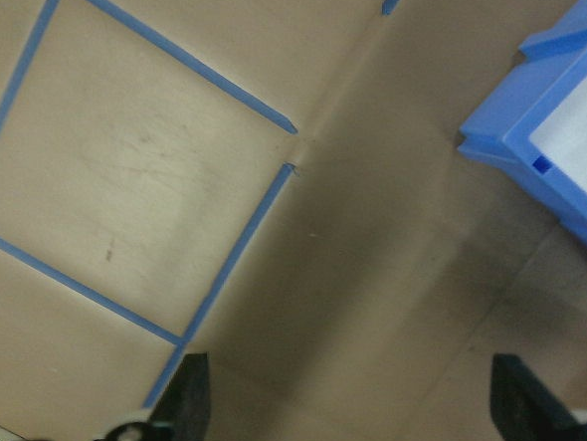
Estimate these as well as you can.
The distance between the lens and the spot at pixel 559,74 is 30 cm.
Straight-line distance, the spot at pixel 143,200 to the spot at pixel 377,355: 27 cm.
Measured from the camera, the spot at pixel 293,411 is 47 cm away.
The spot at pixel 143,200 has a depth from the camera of 44 cm.
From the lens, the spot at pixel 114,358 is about 48 cm away.
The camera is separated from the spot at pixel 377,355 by 45 cm.
